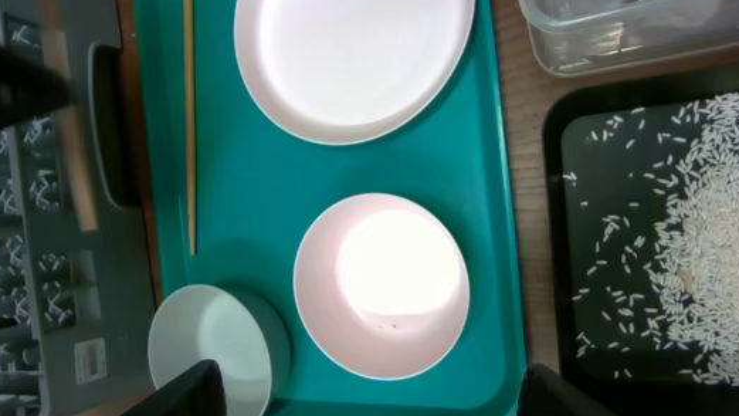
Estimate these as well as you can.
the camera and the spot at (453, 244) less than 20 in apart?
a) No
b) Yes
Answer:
b)
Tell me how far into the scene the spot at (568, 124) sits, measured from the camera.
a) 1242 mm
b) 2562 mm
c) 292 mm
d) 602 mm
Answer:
c)
